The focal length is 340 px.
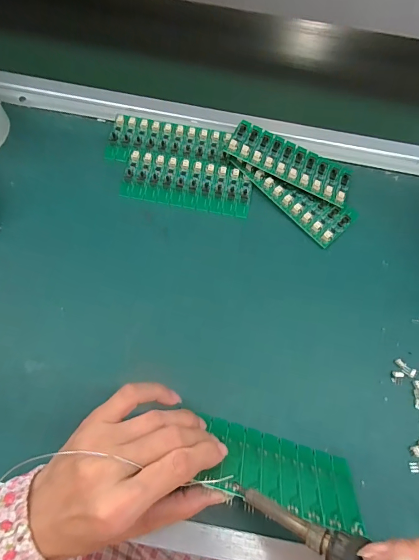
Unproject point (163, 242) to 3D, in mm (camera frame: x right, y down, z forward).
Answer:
(-46, -38, 344)

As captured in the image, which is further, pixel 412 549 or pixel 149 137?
pixel 149 137

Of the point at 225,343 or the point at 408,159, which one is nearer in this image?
the point at 225,343

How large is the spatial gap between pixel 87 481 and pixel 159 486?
0.040m

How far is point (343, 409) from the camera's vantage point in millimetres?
290

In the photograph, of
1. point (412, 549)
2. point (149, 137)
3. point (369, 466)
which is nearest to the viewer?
point (412, 549)

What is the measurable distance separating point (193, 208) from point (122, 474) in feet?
0.827

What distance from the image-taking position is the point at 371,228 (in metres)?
0.361

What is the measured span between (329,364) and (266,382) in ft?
0.195

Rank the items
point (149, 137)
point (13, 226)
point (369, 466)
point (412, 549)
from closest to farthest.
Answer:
1. point (412, 549)
2. point (369, 466)
3. point (13, 226)
4. point (149, 137)

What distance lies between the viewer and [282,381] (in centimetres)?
30.0

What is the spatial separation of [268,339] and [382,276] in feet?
0.442

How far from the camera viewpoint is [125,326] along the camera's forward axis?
31.2 cm

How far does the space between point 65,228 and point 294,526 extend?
306 mm

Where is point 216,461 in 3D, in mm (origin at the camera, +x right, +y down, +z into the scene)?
(4, 116, 220)

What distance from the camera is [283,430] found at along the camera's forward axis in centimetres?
27.9

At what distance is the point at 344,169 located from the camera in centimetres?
38.3

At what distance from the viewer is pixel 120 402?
0.226 metres

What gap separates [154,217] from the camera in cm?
35.4

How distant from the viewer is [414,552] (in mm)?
153

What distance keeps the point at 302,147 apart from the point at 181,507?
364 millimetres

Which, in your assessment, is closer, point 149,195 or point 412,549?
point 412,549

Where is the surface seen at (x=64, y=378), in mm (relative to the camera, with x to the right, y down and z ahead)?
(-123, 83, 290)
